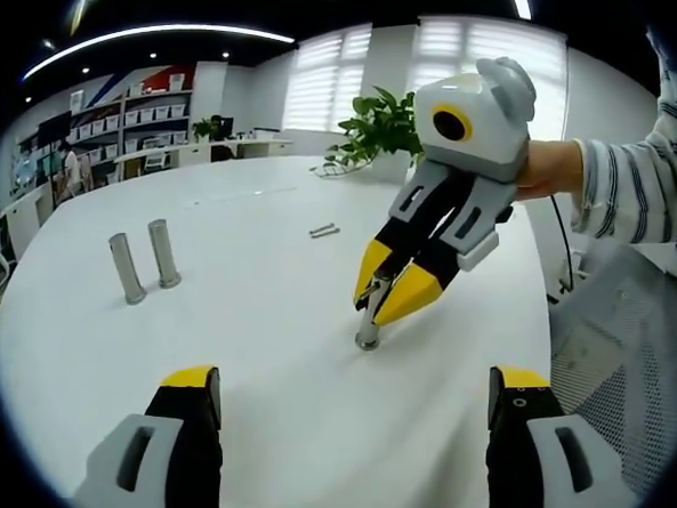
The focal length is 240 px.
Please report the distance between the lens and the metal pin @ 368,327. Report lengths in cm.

It's 16.3 cm away.

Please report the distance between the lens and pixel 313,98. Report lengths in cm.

It's 314.0 cm away.

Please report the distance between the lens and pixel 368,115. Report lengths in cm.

It's 79.7 cm away.

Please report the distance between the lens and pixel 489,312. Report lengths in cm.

It's 22.8 cm away.

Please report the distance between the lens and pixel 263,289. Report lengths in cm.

It's 22.0 cm away.

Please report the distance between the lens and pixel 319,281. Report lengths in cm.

It's 24.5 cm away.

